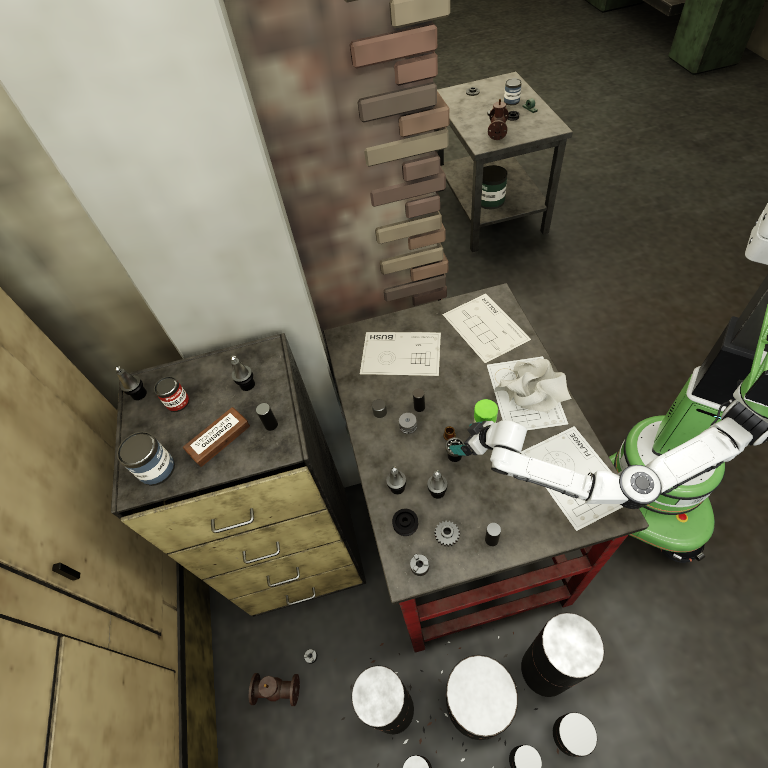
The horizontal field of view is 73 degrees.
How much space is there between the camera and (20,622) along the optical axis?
1.267 m

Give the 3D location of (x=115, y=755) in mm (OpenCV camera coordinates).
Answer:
(-763, 1056, 1480)

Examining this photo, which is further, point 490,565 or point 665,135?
point 665,135

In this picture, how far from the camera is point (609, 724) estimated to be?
2.101 metres

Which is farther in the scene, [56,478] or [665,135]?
[665,135]

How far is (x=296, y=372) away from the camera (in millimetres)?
1808

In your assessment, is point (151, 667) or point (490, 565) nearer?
point (490, 565)

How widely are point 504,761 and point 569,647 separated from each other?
0.722m

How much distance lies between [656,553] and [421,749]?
1.373 metres

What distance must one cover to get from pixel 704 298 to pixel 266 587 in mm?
3138

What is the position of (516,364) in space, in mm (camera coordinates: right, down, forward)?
(485, -71, 1905)

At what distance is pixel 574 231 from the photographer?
384.3 centimetres

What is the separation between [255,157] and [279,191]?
36.8cm

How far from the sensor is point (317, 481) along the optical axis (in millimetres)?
1588

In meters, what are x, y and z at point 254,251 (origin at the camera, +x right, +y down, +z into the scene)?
(-0.375, -0.383, 1.506)

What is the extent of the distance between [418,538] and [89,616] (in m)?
1.008

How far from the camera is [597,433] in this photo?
286.4 centimetres

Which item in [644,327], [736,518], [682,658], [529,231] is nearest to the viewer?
[682,658]

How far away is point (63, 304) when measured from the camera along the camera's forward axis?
1835 millimetres

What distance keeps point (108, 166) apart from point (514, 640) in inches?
91.61

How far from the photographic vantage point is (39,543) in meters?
1.399

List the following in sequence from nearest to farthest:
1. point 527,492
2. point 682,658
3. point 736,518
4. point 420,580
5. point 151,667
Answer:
point 420,580, point 527,492, point 151,667, point 682,658, point 736,518

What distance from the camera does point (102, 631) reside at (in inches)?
62.86
